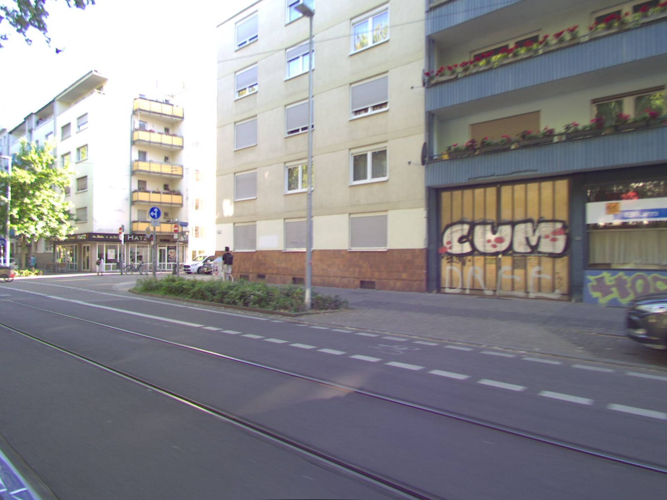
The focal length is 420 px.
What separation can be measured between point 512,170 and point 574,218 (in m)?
2.25

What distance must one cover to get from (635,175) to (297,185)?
1346 cm

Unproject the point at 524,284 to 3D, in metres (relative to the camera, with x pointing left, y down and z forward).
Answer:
(-6.12, 1.07, 13.69)

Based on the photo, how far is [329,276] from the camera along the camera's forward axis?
18506 mm

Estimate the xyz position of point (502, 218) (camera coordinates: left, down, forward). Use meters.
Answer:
(-5.59, -1.03, 14.11)

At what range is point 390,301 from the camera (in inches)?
546

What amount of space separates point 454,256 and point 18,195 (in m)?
32.6

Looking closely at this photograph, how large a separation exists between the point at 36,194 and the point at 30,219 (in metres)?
2.06

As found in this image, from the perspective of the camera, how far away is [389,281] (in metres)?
16.6

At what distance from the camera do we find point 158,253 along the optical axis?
39733mm

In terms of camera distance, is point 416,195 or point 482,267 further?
point 416,195

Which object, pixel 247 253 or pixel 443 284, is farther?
pixel 247 253

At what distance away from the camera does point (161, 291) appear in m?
16.5

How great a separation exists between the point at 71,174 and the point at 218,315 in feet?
93.4

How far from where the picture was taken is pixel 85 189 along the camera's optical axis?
120 feet

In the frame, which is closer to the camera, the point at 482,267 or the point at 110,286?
the point at 482,267

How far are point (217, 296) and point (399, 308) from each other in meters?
6.60

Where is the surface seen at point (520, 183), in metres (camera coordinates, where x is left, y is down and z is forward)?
(-6.06, -2.12, 13.81)

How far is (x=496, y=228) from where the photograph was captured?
1416 cm

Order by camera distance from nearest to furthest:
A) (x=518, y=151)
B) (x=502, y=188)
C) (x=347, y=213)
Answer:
(x=518, y=151) → (x=502, y=188) → (x=347, y=213)

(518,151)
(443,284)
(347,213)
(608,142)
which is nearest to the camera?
(608,142)

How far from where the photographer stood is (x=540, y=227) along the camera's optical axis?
13.4 m

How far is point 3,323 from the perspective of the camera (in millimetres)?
9219
